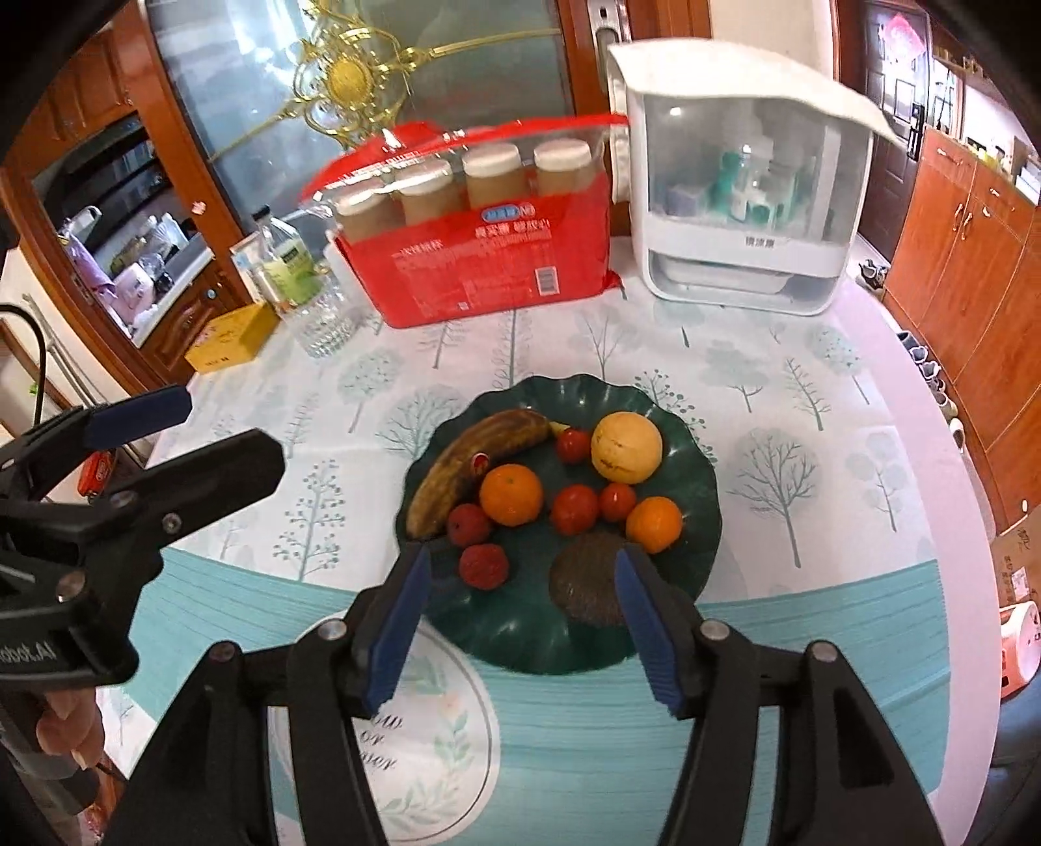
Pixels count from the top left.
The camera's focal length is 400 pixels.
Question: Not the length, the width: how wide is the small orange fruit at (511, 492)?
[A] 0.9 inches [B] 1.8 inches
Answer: B

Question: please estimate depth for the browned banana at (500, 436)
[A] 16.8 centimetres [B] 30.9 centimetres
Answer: B

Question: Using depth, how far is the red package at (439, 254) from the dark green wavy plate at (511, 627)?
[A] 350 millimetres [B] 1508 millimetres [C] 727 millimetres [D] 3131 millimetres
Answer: A

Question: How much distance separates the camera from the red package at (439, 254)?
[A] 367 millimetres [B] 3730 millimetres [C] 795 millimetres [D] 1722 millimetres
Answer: A

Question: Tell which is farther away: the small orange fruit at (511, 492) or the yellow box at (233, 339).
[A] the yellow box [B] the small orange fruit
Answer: A

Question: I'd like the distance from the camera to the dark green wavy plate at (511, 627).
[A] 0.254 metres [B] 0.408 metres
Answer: A

